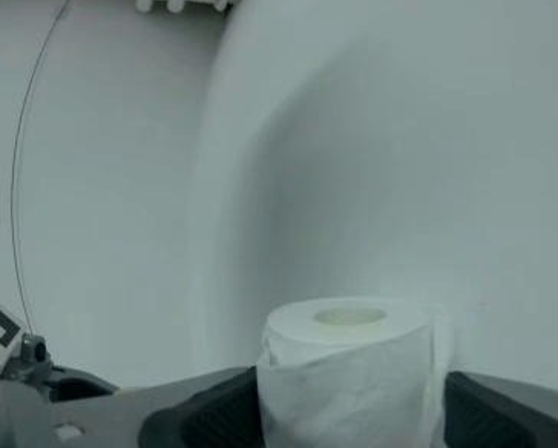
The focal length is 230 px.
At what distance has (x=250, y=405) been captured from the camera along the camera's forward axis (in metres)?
0.068

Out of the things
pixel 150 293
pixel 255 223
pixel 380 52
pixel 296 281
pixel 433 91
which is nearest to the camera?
pixel 433 91

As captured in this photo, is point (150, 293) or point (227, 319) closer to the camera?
point (227, 319)

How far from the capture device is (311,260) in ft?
0.689

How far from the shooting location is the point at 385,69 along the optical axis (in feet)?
0.485

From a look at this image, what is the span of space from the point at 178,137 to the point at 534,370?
1.186 m

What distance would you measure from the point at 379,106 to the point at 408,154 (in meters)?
0.049

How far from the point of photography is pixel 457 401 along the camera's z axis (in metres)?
0.047

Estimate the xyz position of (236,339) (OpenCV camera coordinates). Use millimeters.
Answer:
(-78, 190, 368)

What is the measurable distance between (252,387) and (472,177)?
13.9 cm

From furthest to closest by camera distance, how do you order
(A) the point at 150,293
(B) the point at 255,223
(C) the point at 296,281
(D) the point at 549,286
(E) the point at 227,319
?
(A) the point at 150,293
(E) the point at 227,319
(B) the point at 255,223
(C) the point at 296,281
(D) the point at 549,286

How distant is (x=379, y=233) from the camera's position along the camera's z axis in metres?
0.144

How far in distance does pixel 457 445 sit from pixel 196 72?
1439 millimetres

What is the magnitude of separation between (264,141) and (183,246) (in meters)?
0.653

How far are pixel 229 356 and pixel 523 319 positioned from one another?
44.6 centimetres

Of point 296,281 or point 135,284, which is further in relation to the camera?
point 135,284

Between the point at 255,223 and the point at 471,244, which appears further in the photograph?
the point at 255,223

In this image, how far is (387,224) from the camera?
139 mm

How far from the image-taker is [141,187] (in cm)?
91.1

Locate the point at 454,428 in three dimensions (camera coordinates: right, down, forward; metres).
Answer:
(0.056, 0.071, 0.045)

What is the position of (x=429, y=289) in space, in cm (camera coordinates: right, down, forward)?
(8.4, 3.6, 10.7)

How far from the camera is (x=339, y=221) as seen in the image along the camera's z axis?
18.0 cm

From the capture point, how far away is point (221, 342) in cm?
42.9
